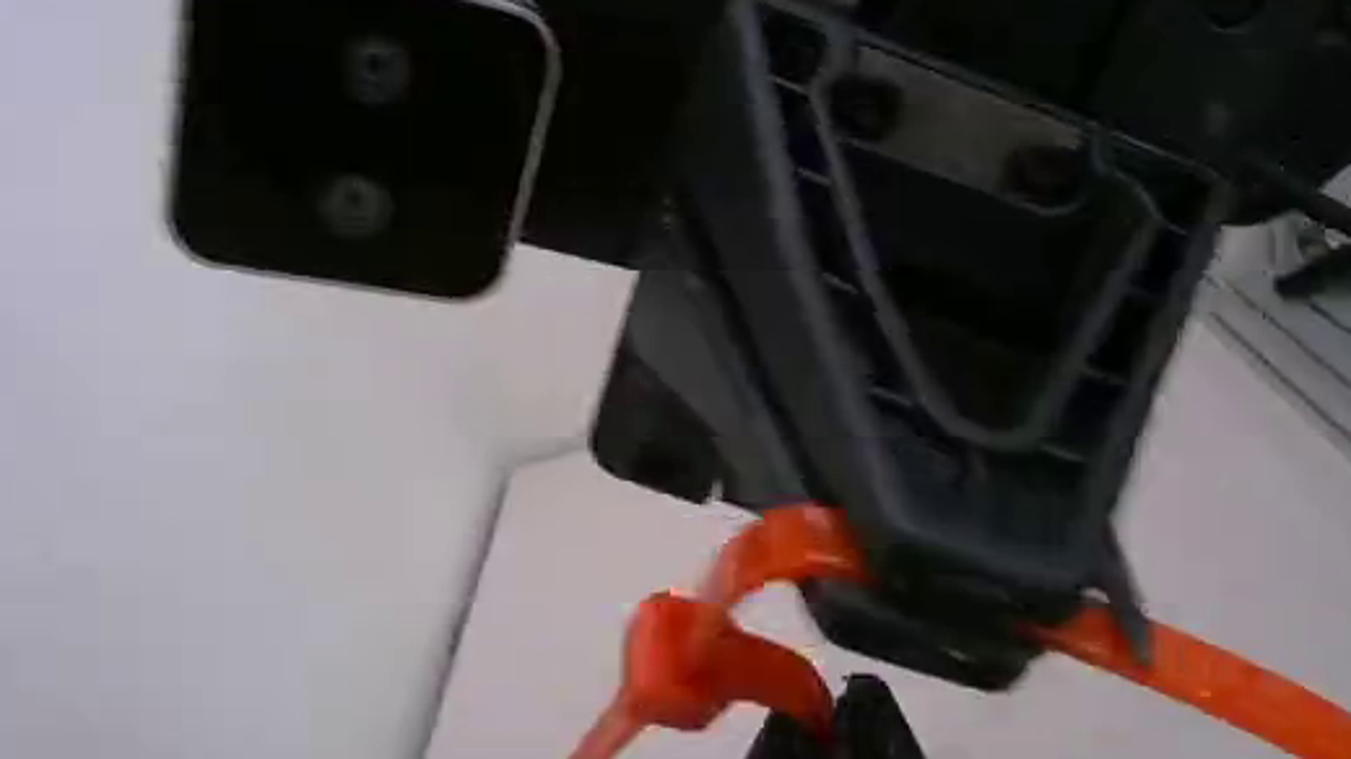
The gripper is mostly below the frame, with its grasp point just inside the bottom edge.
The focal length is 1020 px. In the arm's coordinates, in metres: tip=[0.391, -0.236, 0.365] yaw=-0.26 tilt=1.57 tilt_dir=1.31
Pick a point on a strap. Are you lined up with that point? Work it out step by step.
Strap: at (705, 666)
Spot straight below the gripper: (832, 731)
Error right in the picture ≈ -0.005 m
Error up in the picture ≈ -0.010 m (measured parallel to the ground, though from here the point appears above the landing spot)
Picture right, in the arm's axes = (cos(yaw), sin(yaw)) = (cos(-0.26), sin(-0.26)) = (0.966, -0.257)
Picture up, in the arm's axes = (-sin(yaw), cos(yaw)) = (0.257, 0.966)
Move = error right × picture right + error up × picture up = -0.005 × (0.966, -0.257) + (-0.010) × (0.257, 0.966) = (-0.007, -0.008) m
New position = tip + move = (0.391, -0.236) + (-0.007, -0.008) = (0.384, -0.244) m
Distance to move = √((-0.007)² + (-0.008)²) = 0.011 m
Lined up (within 0.02 m)? 0.011 < 0.02, so yes
